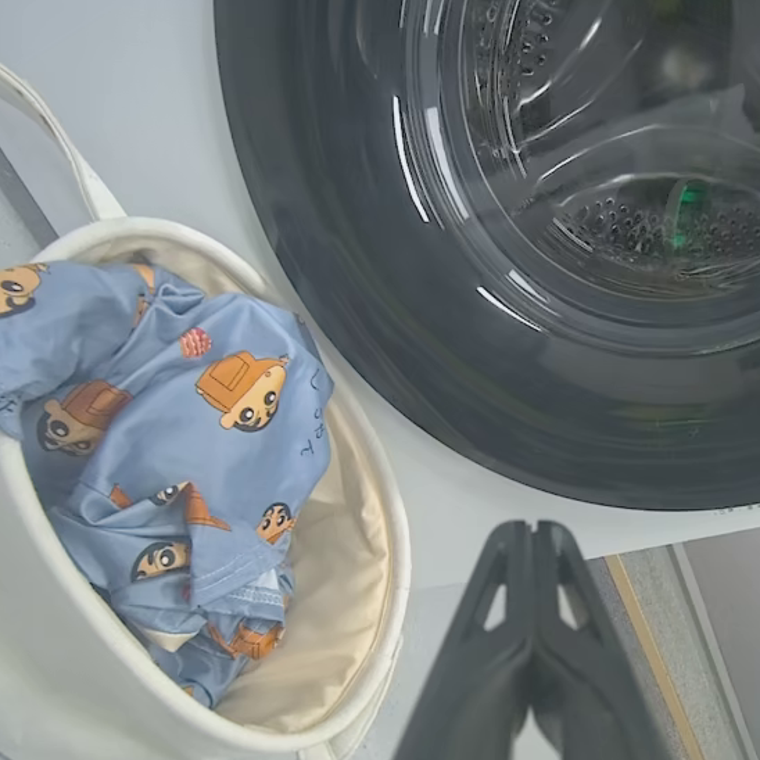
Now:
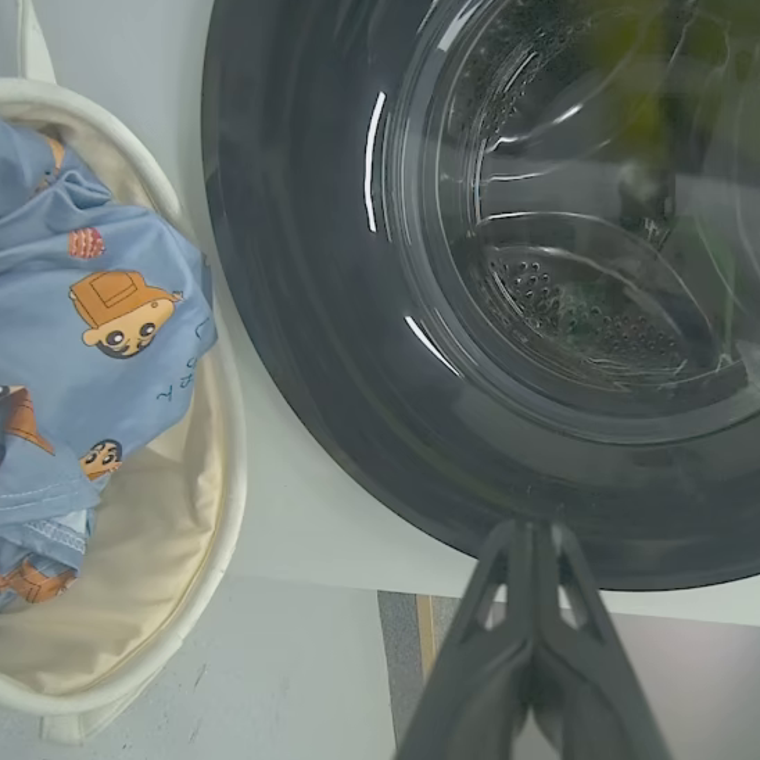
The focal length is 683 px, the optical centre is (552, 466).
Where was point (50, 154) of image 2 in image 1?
[140, 278]
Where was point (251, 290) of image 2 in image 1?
[347, 330]
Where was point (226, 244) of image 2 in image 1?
[312, 297]
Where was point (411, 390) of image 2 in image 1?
[519, 369]
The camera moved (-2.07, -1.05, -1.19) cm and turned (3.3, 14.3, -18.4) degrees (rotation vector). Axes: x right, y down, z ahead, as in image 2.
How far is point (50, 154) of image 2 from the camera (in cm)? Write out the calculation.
Same point in image 1: (140, 278)
Lens distortion: too large to triangulate
Depth by eye ≈ 31.7 cm
